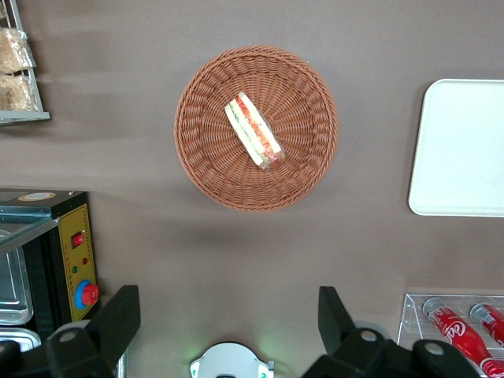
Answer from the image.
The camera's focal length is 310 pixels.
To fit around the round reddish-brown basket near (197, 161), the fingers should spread 29.1 cm.
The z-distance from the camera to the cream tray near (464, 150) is 59.7 cm.
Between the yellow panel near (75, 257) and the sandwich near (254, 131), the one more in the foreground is the sandwich.
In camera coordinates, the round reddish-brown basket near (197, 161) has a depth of 58.6 cm.
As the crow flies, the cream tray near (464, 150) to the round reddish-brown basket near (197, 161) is 52.3 cm.
